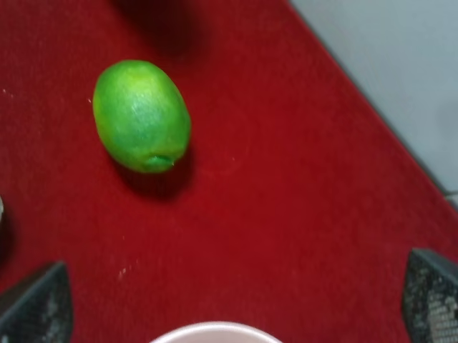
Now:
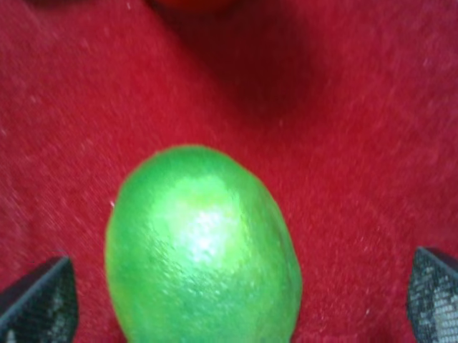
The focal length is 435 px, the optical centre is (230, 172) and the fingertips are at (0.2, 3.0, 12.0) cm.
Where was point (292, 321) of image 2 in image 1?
[185, 134]
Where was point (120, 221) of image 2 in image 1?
[101, 88]
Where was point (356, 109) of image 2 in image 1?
[222, 51]
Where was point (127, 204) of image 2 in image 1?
[103, 81]
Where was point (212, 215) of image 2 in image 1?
[145, 81]
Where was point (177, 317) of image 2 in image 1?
[132, 123]
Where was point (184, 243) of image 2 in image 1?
[132, 92]
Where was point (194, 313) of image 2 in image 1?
[139, 121]
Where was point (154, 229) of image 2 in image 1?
[118, 88]
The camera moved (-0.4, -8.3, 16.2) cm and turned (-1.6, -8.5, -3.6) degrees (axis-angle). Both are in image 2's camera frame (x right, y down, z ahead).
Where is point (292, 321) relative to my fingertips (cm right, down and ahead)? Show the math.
In image 1: (185, 134)
Lens distortion: small
Corrected for the turn = (185, 134) rotated by (1.6, 8.5, 3.6) degrees = (252, 121)
Disparity in y = 121 - 321 = -200 px
Pixels from centre = 121 - 172 = -51 px
Depth = (focal length * move down - pixels from centre * move ahead) / disparity = (435 * (-8.3) - (-51) * 16.2) / (-200) = (-3610.5 - (-826.2)) / (-200) = -2784.3 / (-200) = 13.9 cm
Right of the camera = (x - centre x) * depth / focal length = (292 - 230) * 13.9 / 435 = 2.0 cm
Down from the camera = (y - centre y) * depth / focal length = (321 - 172) * 13.9 / 435 = 4.8 cm
Offset = (right, down, depth) - fingertips = (2.0, 4.8, 13.9) - (0.2, 3.0, 12.0) = (1.8, 1.8, 1.9) cm
Between the fingers? no
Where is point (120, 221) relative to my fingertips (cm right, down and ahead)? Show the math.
In image 1: (101, 88)
Lens distortion: small
Corrected for the turn = (101, 88) rotated by (1.6, 8.5, 3.6) degrees = (174, 72)
Disparity in y = 72 - 221 = -149 px
Pixels from centre = 72 - 172 = -100 px
Depth = (focal length * move down - pixels from centre * move ahead) / disparity = (435 * (-8.3) - (-100) * 16.2) / (-149) = (-3610.5 - (-1620)) / (-149) = -1990.5 / (-149) = 13.4 cm
Right of the camera = (x - centre x) * depth / focal length = (120 - 230) * 13.4 / 435 = -3.4 cm
Down from the camera = (y - centre y) * depth / focal length = (221 - 172) * 13.4 / 435 = 1.5 cm
Offset = (right, down, depth) - fingertips = (-3.4, 1.5, 13.4) - (0.2, 3.0, 12.0) = (-3.6, -1.5, 1.4) cm
Between the fingers? no
